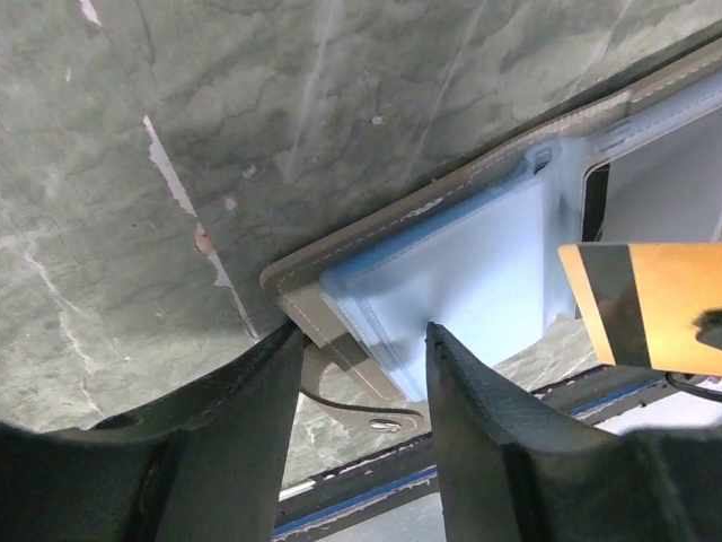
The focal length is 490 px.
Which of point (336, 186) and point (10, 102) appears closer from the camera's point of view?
point (10, 102)

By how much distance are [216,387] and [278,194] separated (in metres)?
0.04

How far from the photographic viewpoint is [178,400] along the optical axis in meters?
0.09

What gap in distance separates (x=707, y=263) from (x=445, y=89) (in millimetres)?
85

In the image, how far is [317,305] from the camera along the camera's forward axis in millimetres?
140

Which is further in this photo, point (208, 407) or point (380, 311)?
point (380, 311)

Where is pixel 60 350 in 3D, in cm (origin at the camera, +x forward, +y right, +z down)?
(12.4, -7.5, 2.0)

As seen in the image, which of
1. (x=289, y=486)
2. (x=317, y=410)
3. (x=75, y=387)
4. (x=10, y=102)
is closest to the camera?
(x=10, y=102)

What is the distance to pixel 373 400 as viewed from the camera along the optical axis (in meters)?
0.21

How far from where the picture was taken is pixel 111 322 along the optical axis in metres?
0.12

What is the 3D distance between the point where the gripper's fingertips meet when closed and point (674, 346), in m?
0.10

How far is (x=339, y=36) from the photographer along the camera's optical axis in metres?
0.09

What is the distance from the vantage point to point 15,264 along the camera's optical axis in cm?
10.1

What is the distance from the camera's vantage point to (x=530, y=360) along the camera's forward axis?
0.24 meters

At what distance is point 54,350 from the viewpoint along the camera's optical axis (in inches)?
4.87

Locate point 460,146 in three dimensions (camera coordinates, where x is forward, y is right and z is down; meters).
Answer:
(0.116, 0.024, -0.030)

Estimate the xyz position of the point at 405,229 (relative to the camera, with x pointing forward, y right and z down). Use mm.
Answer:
(126, 12, -11)

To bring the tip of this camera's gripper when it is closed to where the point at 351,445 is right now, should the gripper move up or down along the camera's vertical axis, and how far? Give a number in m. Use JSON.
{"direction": "down", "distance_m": 0.069}

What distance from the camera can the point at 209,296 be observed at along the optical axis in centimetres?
12.7

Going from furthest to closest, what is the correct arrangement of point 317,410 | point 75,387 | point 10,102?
point 317,410 → point 75,387 → point 10,102

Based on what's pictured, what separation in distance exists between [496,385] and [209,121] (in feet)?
0.24

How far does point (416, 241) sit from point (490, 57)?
4.6 centimetres

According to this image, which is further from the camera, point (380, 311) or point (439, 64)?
point (380, 311)

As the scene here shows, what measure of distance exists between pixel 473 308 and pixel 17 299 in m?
0.12

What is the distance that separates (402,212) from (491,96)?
34mm

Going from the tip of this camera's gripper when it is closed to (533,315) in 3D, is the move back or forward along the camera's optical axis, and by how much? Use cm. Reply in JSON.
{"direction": "forward", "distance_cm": 1.9}

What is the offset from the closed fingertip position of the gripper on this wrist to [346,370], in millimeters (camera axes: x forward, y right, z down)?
(27, -5, 18)
